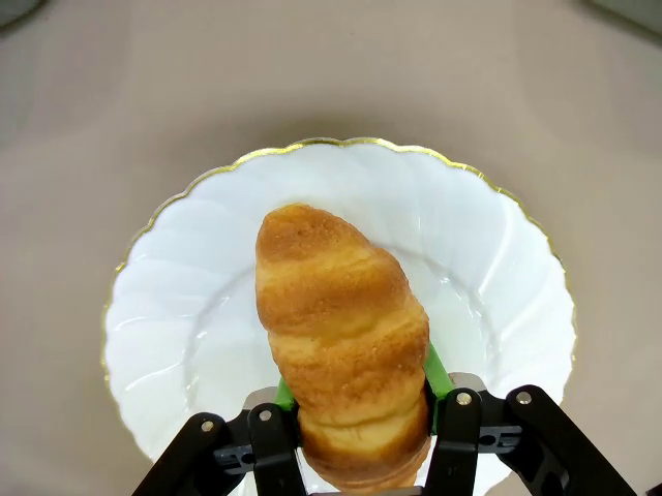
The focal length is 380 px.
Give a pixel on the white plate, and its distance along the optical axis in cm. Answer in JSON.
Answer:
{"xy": [187, 342], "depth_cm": 15.1}

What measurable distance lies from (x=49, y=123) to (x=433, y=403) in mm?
194

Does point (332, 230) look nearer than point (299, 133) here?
Yes

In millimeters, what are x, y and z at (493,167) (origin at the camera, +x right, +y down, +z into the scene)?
(67, -35, 142)

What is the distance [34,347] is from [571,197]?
291mm

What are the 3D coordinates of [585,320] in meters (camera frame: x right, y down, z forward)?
(0.135, 0.036, 0.164)

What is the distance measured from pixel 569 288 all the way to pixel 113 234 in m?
0.214

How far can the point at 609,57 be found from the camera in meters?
0.126

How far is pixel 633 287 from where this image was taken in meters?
0.160

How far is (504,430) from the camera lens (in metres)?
0.091

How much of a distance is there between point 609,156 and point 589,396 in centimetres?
14.2

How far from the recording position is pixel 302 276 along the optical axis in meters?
0.112

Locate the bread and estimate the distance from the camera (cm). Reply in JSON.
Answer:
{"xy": [341, 342], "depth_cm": 10.8}

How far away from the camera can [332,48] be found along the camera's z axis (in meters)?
0.127

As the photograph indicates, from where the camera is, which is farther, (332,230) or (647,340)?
(647,340)

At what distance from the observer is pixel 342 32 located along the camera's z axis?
4.93 inches

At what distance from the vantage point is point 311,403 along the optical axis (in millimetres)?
107

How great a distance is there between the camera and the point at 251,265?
0.142 metres
